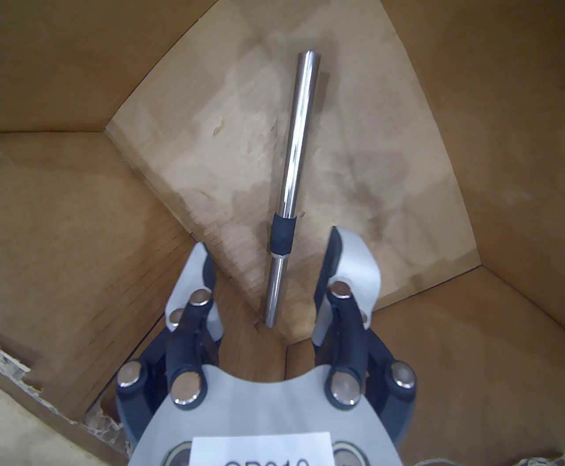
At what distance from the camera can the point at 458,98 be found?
0.359 ft

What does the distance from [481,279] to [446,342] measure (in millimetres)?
69

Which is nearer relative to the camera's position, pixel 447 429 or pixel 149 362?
pixel 149 362

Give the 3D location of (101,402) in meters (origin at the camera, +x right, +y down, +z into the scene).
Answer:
(-0.083, 0.081, 0.094)

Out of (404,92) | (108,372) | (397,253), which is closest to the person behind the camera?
(108,372)

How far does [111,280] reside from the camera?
0.13m

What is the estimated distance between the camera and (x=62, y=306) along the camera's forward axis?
10.1 centimetres

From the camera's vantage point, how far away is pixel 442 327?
0.569ft

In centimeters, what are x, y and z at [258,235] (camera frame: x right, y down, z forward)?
(-1.8, 0.6, 20.1)

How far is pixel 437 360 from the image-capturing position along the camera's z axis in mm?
158

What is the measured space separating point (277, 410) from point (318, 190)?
0.15 metres

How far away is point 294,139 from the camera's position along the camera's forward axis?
142 mm

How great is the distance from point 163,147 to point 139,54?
0.07 meters

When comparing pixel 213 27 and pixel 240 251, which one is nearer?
pixel 213 27

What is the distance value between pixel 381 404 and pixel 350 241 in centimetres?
6.1

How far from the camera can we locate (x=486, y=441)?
0.354ft

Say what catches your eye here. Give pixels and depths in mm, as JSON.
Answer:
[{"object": "metal rod", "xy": [297, 154], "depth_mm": 145}]

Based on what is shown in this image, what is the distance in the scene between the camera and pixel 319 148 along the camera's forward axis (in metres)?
0.17
